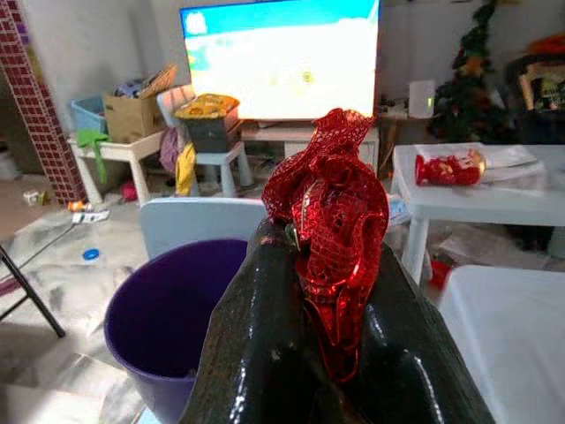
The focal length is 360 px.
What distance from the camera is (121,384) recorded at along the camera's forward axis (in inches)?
41.61

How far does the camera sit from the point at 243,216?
2.153 ft

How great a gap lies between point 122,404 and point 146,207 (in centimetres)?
66.1

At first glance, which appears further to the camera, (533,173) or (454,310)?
(533,173)

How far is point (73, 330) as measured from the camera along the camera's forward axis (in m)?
1.261

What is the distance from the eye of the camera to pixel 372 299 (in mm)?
59

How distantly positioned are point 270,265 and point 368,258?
0.056 feet

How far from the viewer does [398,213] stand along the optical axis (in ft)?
3.828

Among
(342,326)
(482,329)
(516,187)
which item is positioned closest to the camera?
(342,326)

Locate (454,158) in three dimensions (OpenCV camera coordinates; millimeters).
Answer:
(493, -129, 1046)

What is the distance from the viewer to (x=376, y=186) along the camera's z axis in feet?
0.228

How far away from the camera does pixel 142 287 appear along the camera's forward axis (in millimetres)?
563

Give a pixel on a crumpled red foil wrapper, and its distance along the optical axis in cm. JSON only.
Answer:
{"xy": [333, 220], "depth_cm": 6.6}

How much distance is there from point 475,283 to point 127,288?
46.7 cm

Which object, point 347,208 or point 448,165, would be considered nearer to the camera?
point 347,208

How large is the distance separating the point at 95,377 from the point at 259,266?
4.200 feet

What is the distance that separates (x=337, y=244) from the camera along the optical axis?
6.4 centimetres

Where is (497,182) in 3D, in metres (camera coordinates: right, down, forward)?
(0.628, -0.060, 1.062)
